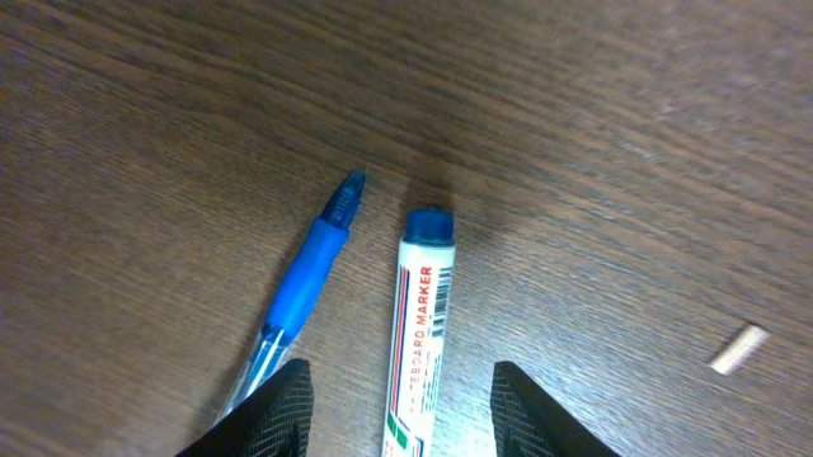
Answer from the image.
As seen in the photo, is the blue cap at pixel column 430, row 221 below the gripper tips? No.
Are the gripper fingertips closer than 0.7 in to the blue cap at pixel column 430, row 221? No.
